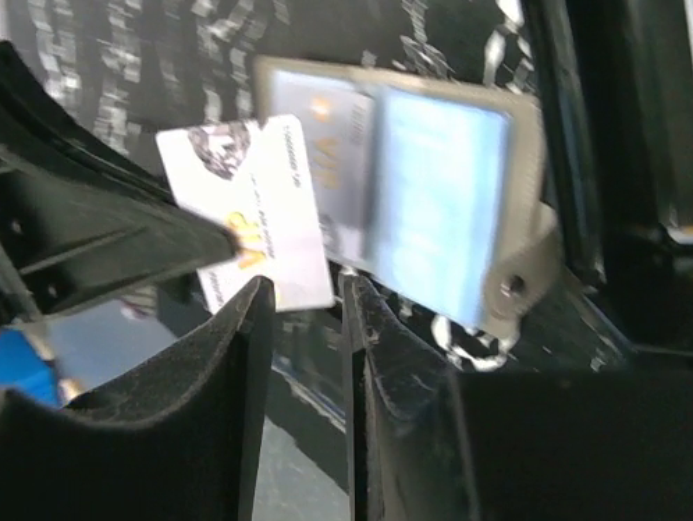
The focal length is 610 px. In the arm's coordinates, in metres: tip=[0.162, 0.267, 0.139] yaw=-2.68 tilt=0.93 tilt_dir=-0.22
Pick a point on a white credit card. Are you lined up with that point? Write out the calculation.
White credit card: pixel (234, 163)
Spot straight below the gripper: (544, 188)
Offset right in the image: about -0.082 m
Offset up in the image: about 0.010 m
Image right, in the arm's axes = (cos(yaw), sin(yaw)) = (cos(-2.68), sin(-2.68)) = (-0.895, -0.445)
Image up, in the arm's axes = (-sin(yaw), cos(yaw)) = (0.445, -0.895)
Move = offset right * image right + offset up * image up = -0.082 * (-0.895, -0.445) + 0.010 * (0.445, -0.895) = (0.078, 0.028) m
New position = tip + move = (0.162, 0.267) + (0.078, 0.028) = (0.240, 0.295) m
Distance to move = sqrt(0.078^2 + 0.028^2) = 0.083 m
Lined up (within 0.02 m)? 0.083 >= 0.02, so no
